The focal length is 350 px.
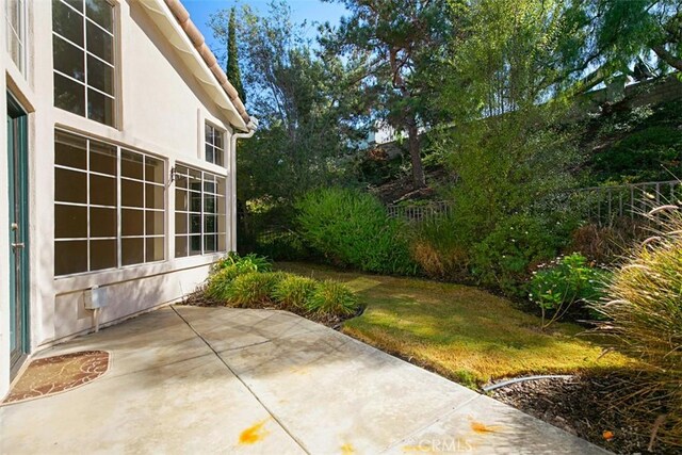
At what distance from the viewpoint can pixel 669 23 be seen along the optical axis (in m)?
10.8

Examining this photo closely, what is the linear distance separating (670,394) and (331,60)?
1348cm

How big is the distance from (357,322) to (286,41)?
10.8m

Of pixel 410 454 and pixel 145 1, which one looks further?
pixel 145 1

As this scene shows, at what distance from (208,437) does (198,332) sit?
2468 mm

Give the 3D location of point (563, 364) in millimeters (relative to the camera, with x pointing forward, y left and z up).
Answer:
(3207, -2060, -1274)

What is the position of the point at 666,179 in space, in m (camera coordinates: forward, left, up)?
(9.26, -8.71, 1.28)

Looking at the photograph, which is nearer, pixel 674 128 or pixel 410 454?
pixel 410 454

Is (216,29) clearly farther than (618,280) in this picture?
Yes

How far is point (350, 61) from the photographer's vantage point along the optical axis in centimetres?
1389

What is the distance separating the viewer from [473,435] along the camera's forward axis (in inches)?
88.4

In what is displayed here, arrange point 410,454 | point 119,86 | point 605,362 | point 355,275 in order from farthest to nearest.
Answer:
point 355,275, point 119,86, point 605,362, point 410,454

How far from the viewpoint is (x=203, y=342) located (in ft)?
13.7

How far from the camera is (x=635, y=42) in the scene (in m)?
9.86

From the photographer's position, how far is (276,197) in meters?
11.4

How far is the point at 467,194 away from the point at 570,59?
7.28m

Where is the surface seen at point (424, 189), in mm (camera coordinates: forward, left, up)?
(14492, -3504, 1607)

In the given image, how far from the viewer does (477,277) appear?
22.4 ft

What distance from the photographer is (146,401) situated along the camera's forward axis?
110 inches

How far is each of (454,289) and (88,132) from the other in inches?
251

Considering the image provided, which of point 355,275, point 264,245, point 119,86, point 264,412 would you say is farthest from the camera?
point 264,245

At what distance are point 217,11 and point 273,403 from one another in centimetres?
1381

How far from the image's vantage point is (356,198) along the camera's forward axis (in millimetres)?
9305
